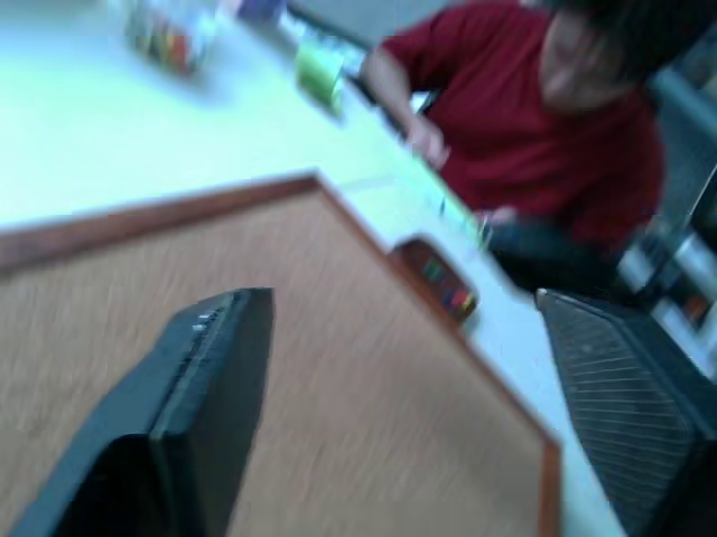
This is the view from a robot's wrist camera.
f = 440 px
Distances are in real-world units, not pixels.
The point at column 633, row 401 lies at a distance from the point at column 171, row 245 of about 8.3 in.
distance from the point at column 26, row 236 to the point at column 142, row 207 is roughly 2.4 in
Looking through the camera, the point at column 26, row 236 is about 6.8 in away.
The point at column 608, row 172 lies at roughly 33.2 in from the camera.
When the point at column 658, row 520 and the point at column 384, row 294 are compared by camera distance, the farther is the point at column 384, row 294.
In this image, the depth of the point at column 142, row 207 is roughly 9.0 in.
